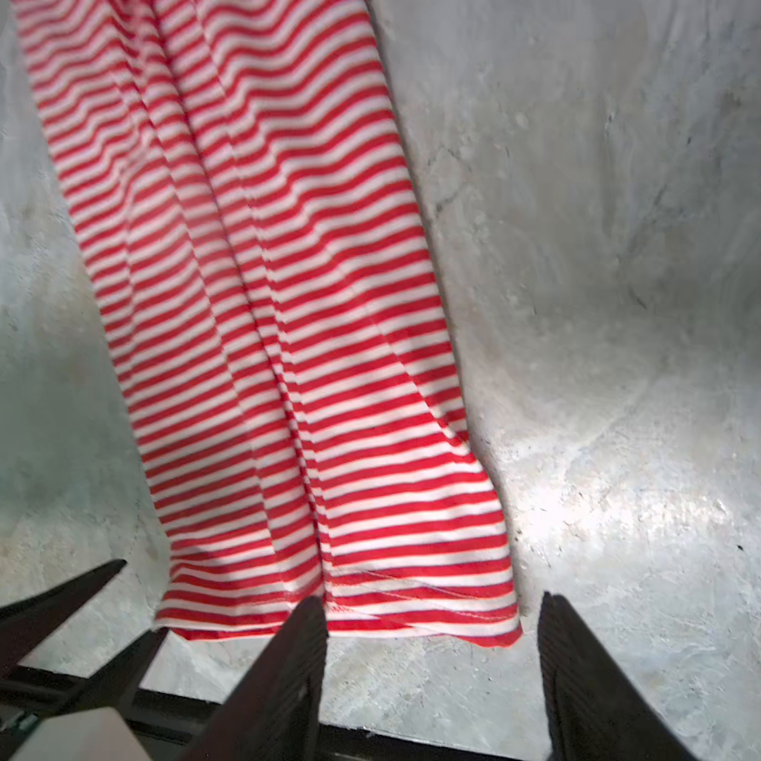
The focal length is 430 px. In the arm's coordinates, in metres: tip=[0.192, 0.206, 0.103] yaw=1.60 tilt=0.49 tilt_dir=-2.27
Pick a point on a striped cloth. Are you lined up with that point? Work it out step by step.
Striped cloth: pixel (217, 109)
Spot straight below the gripper: (509, 465)
Gap right in the image: about -0.148 m
Gap up in the image: about 0.154 m
Image right, in the arm's axes = (cos(yaw), sin(yaw)) = (cos(1.60), sin(1.60)) = (-0.029, 1.000)
Image up, in the arm's axes = (-sin(yaw), cos(yaw)) = (-1.000, -0.029)
Move = gap right * image right + gap up * image up = -0.148 * (-0.029, 1.000) + 0.154 * (-1.000, -0.029) = (-0.150, -0.152) m
New position = tip + move = (0.192, 0.206) + (-0.150, -0.152) = (0.042, 0.054) m
Length of the move = sqrt((-0.150)^2 + (-0.152)^2) = 0.214 m
Lined up (within 0.02 m)? 0.214 >= 0.02, so no
